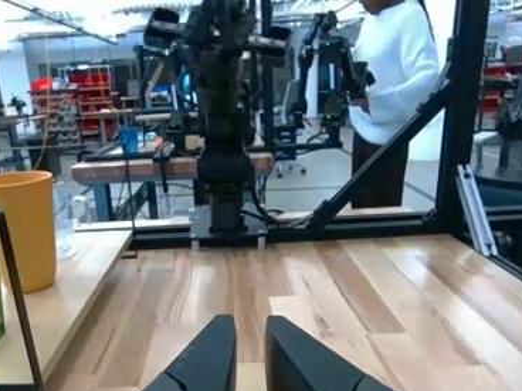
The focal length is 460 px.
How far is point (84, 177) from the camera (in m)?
1.75
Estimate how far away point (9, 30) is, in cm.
446.0
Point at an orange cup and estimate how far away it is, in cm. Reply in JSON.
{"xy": [20, 189], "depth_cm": 45.8}
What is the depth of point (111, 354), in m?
0.47
